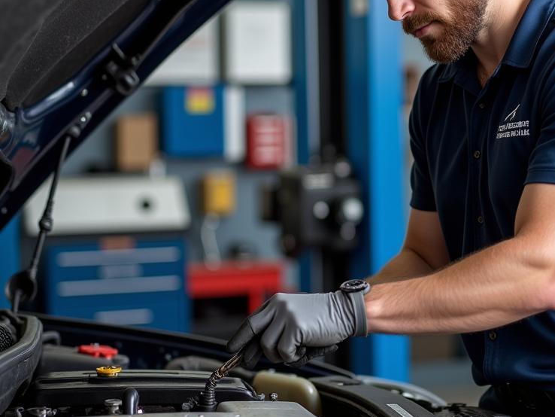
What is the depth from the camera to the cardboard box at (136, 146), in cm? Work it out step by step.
Edge pixels: (136, 113), (136, 173)
Real span across the view ≈ 32.0 cm
Span in the image = 173 - 113 = 60 px
Focal length ≈ 990 px
Distance from the camera = focal length · real span / span in the image = 990 · 32.0 / 60 = 528.0 cm
